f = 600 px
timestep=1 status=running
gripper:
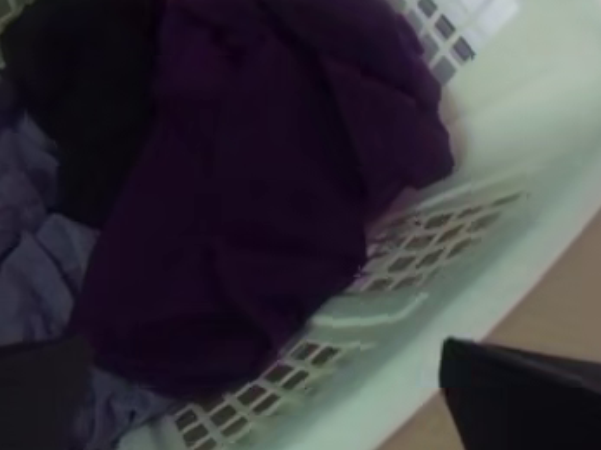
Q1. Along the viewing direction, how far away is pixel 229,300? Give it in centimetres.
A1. In this image, the depth of pixel 229,300 is roughly 37.2 cm.

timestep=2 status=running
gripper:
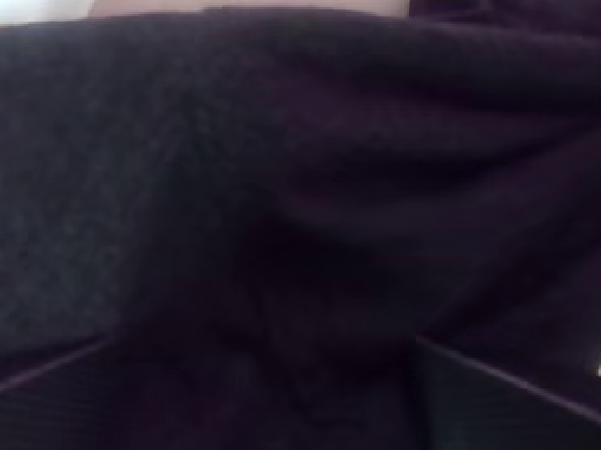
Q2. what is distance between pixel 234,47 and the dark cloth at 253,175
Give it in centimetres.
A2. The actual distance between pixel 234,47 and the dark cloth at 253,175 is close to 2.3 cm.

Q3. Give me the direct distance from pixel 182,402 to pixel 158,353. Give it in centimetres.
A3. The real-world distance between pixel 182,402 and pixel 158,353 is approximately 1.0 cm.

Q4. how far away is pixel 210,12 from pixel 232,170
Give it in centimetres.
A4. The straight-line distance between pixel 232,170 and pixel 210,12 is 2.9 cm.

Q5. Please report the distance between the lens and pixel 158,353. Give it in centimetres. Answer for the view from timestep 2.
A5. Measured from the camera, pixel 158,353 is 10.5 cm away.

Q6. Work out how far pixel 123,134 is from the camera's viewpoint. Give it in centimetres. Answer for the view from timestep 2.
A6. Seen from the camera, pixel 123,134 lies at a depth of 9.8 cm.

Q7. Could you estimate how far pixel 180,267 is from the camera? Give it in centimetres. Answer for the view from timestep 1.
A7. Judging by eye, pixel 180,267 is 38.1 cm from the camera.

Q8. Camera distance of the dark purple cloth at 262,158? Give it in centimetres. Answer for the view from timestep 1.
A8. The dark purple cloth at 262,158 lies at roughly 38.6 cm from the camera.

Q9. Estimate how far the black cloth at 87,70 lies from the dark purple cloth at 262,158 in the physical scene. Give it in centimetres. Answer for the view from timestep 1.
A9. The straight-line distance between the dark purple cloth at 262,158 and the black cloth at 87,70 is 15.5 cm.

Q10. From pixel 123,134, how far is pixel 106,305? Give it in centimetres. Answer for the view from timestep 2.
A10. As the crow flies, pixel 123,134 to pixel 106,305 is 3.0 cm.

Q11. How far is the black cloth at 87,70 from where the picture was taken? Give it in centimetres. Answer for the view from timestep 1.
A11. The z-distance from the camera to the black cloth at 87,70 is 41.6 cm.

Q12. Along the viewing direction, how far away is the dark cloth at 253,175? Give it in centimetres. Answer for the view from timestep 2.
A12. From the lens, the dark cloth at 253,175 is about 10.3 cm away.

